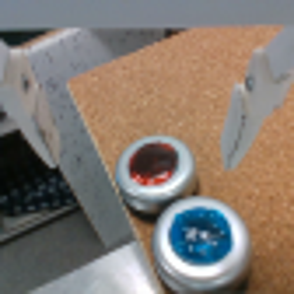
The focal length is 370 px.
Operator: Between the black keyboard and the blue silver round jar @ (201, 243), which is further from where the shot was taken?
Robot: black keyboard
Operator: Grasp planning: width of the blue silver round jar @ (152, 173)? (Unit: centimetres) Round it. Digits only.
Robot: 6
